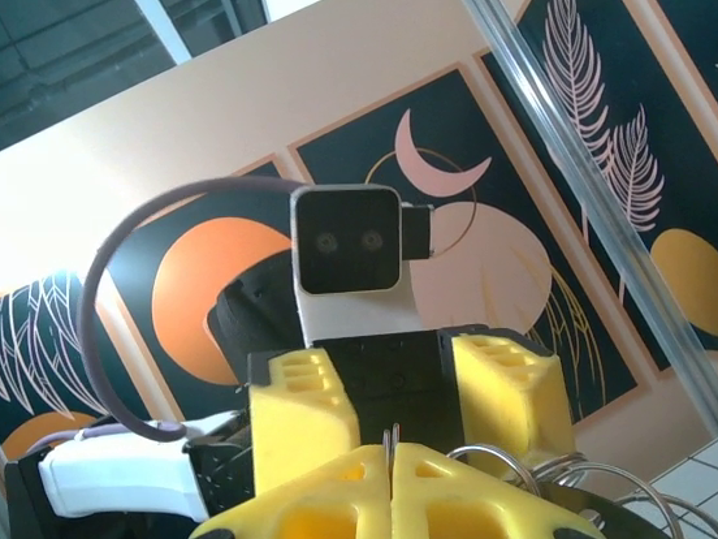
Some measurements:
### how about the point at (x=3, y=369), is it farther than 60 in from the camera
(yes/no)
no

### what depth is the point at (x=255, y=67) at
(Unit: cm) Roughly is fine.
Somewhere near 85 cm.

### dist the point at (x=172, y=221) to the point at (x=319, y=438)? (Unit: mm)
That's roughly 757 mm.

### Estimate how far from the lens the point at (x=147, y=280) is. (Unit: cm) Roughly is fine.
It's 81 cm away.

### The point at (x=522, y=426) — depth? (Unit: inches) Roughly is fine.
Approximately 5 in.

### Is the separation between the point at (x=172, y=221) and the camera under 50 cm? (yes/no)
no

